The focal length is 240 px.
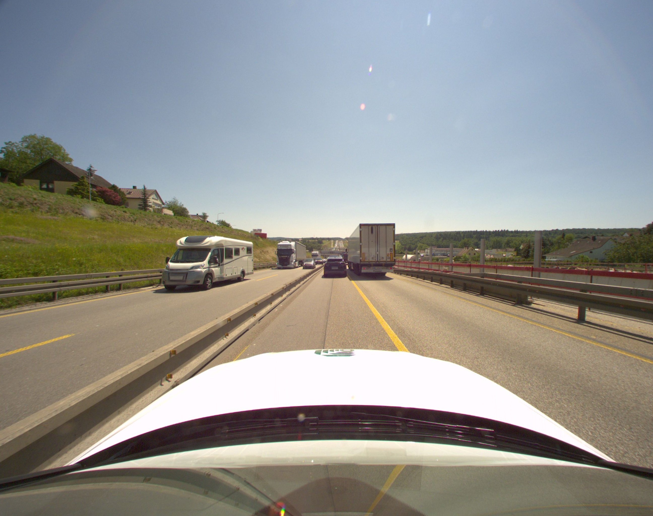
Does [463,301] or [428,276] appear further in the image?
[428,276]

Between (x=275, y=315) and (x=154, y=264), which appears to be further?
(x=154, y=264)

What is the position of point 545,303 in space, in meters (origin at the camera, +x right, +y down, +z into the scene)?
(6.97, 1.50, 7.96)

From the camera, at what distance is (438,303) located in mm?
7891

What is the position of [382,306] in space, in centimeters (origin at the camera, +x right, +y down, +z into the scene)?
(153, 149, 735)

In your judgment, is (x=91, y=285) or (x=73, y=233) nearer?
(x=91, y=285)

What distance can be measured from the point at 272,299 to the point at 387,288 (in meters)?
6.13

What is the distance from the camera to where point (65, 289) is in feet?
29.2

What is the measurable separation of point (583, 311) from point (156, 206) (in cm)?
9149

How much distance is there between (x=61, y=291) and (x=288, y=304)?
896 cm

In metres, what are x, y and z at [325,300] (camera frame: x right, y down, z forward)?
(-0.21, 1.55, 8.82)

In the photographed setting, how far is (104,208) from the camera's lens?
38585 millimetres

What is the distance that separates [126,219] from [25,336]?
46.5 metres

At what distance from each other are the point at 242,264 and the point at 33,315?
9778 mm

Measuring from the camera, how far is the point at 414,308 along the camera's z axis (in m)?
7.18

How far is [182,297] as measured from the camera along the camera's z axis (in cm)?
956

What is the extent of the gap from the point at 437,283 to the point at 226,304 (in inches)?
447

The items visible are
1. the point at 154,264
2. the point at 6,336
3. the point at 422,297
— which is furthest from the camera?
the point at 154,264

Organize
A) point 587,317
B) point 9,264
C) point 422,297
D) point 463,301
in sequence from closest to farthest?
point 587,317 < point 463,301 < point 422,297 < point 9,264

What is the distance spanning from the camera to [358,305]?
7.70 meters

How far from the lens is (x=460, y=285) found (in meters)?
11.9

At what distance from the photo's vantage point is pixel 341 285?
1320 centimetres

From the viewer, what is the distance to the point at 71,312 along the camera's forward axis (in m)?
6.98
